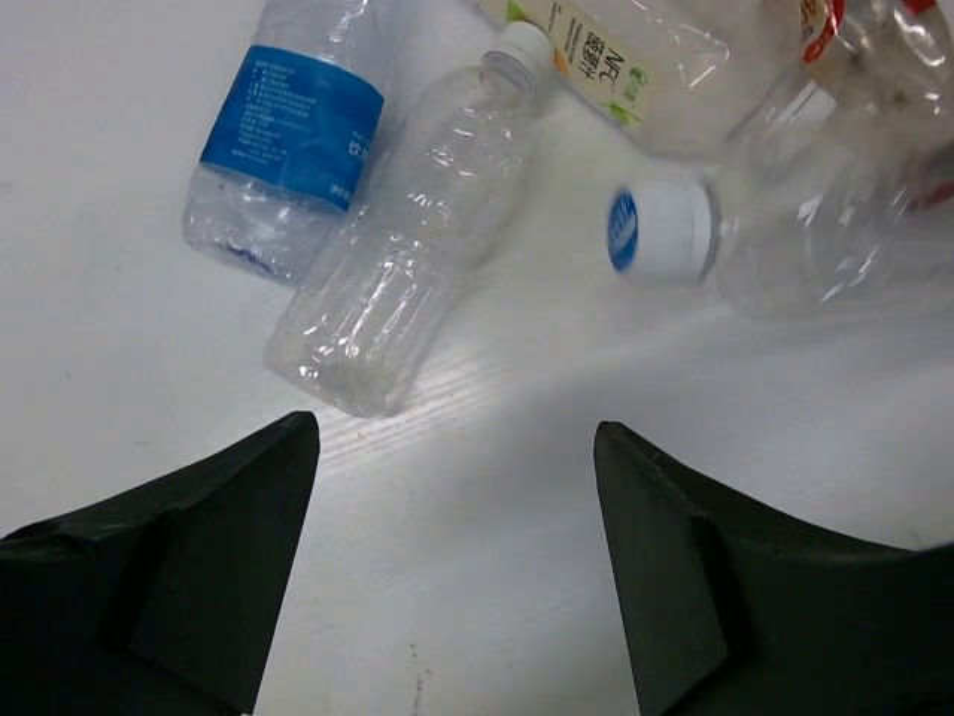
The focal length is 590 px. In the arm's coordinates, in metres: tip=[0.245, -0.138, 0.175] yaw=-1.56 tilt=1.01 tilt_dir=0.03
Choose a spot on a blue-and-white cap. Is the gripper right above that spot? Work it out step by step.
Blue-and-white cap: pixel (658, 231)
Spot straight below the gripper: (472, 433)
Gap right in the picture ≈ 0.088 m
Gap up in the picture ≈ 0.095 m
Picture right, in the arm's axes = (cos(yaw), sin(yaw)) = (cos(-1.56), sin(-1.56)) = (0.011, -1.000)
Picture up, in the arm's axes = (-sin(yaw), cos(yaw)) = (1.000, 0.011)
Move = gap right × picture right + gap up × picture up = 0.088 × (0.011, -1.000) + 0.095 × (1.000, 0.011) = (0.096, -0.087) m
New position = tip + move = (0.245, -0.138) + (0.096, -0.087) = (0.341, -0.225) m
Length of the move = √(0.096² + (-0.087)²) = 0.130 m
Lined up (within 0.02 m)? 0.130 ≥ 0.02, so no
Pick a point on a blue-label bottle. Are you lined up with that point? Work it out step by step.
Blue-label bottle: pixel (291, 126)
Spot straight below the gripper: (472, 433)
Gap right in the picture ≈ -0.087 m
Gap up in the picture ≈ 0.145 m
Picture right, in the arm's axes = (cos(yaw), sin(yaw)) = (cos(-1.56), sin(-1.56)) = (0.011, -1.000)
Picture up, in the arm's axes = (-sin(yaw), cos(yaw)) = (1.000, 0.011)
Move = gap right × picture right + gap up × picture up = -0.087 × (0.011, -1.000) + 0.145 × (1.000, 0.011) = (0.144, 0.089) m
New position = tip + move = (0.245, -0.138) + (0.144, 0.089) = (0.389, -0.049) m
Length of the move = √(0.144² + 0.089²) = 0.169 m
Lined up (within 0.02 m)? 0.169 ≥ 0.02, so no
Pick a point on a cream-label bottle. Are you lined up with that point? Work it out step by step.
Cream-label bottle: pixel (634, 61)
Spot straight below the gripper: (472, 433)
Gap right in the picture ≈ 0.076 m
Gap up in the picture ≈ 0.173 m
Picture right, in the arm's axes = (cos(yaw), sin(yaw)) = (cos(-1.56), sin(-1.56)) = (0.011, -1.000)
Picture up, in the arm's axes = (-sin(yaw), cos(yaw)) = (1.000, 0.011)
Move = gap right × picture right + gap up × picture up = 0.076 × (0.011, -1.000) + 0.173 × (1.000, 0.011) = (0.174, -0.074) m
New position = tip + move = (0.245, -0.138) + (0.174, -0.074) = (0.419, -0.212) m
Length of the move = √(0.174² + (-0.074)²) = 0.189 m
Lined up (within 0.02 m)? 0.189 ≥ 0.02, so no
